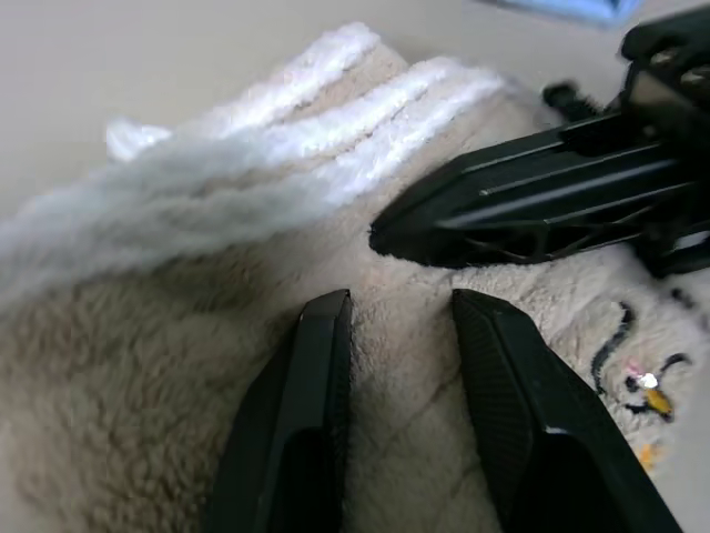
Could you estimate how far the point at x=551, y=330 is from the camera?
12.0cm

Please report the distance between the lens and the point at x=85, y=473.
6.6cm

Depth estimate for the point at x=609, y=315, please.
11.9cm

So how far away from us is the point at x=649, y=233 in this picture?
11.0cm

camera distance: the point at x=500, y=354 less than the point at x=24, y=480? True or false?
false

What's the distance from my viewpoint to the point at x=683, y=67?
9.7cm

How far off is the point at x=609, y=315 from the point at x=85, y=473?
12.5cm

